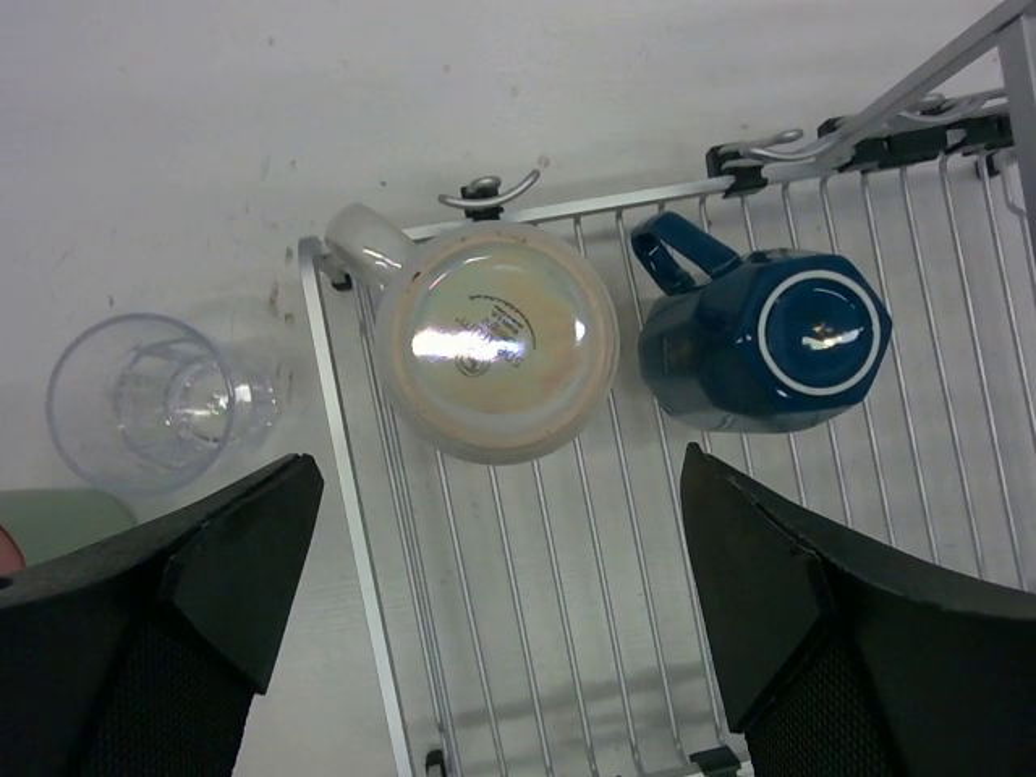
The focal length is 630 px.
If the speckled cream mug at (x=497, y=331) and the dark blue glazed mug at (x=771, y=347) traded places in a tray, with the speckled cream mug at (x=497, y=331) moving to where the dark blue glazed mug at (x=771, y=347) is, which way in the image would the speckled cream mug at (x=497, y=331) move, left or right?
right

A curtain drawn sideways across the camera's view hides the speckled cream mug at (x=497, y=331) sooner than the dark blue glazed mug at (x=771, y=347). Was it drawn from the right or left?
left

